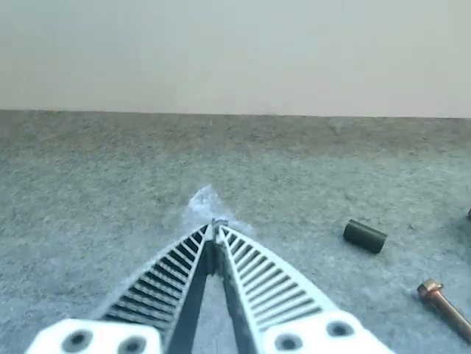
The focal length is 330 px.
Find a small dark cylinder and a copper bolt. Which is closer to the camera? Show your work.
Small dark cylinder: pixel (358, 234), depth ≈ 29.8 cm
Copper bolt: pixel (429, 290), depth ≈ 25.2 cm
Compare the depths: 25.2 < 29.8
Closer: copper bolt
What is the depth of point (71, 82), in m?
0.475
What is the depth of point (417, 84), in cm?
45.7
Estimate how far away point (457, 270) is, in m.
0.283
